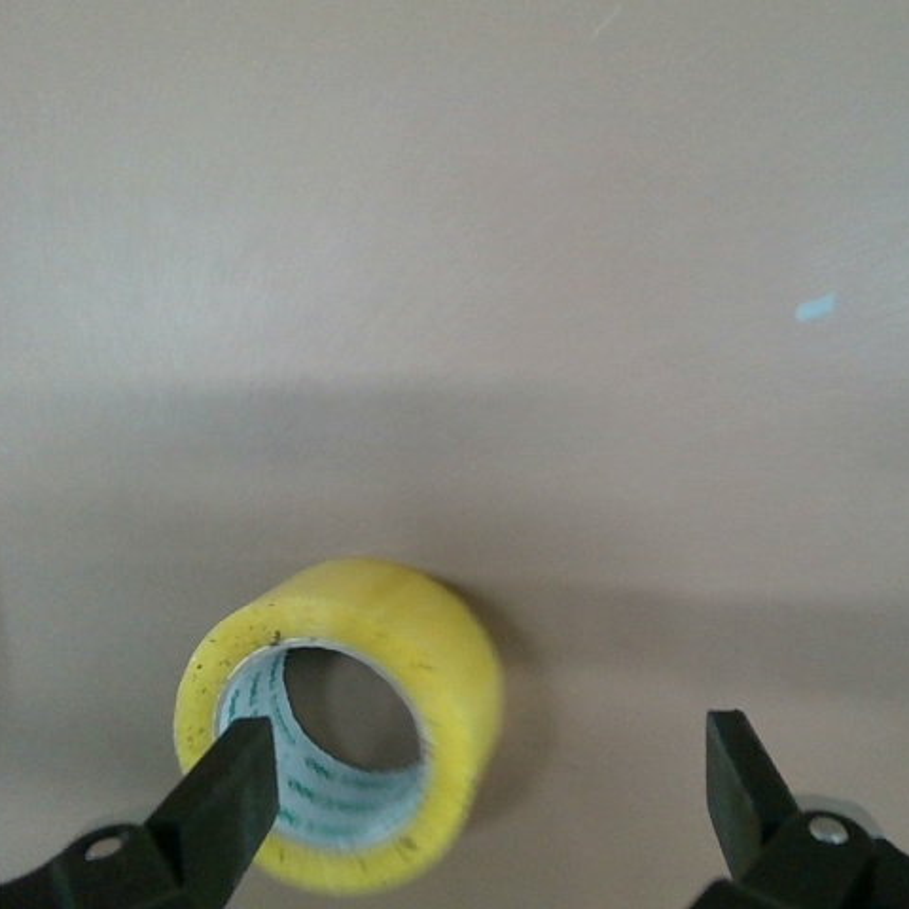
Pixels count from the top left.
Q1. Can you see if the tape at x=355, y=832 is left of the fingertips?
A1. Yes.

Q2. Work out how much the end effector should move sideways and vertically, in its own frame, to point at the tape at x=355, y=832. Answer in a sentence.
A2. To center the tape at x=355, y=832 on the tool axis, the gripper moves 55 mm to the left and 85 mm down.

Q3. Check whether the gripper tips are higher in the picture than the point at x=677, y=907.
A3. Yes.

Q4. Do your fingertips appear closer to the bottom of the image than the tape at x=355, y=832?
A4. No.

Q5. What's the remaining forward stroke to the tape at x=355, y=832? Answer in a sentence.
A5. The approach-axis offset between the TCP and the tape at x=355, y=832 is 88 mm.

